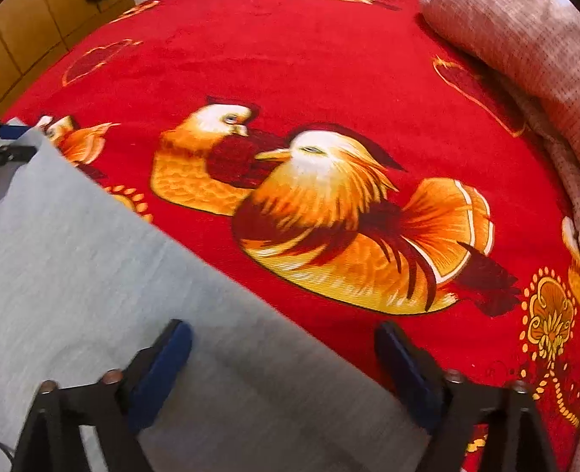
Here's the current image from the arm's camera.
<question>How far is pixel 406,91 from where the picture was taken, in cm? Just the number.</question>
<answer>18.5</answer>
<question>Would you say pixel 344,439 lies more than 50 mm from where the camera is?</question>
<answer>Yes</answer>
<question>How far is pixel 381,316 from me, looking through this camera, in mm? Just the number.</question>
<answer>107</answer>
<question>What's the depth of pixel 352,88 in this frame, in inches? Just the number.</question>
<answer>7.1</answer>
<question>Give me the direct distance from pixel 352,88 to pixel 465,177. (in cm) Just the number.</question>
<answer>10.8</answer>
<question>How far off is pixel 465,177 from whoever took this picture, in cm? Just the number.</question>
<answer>14.3</answer>
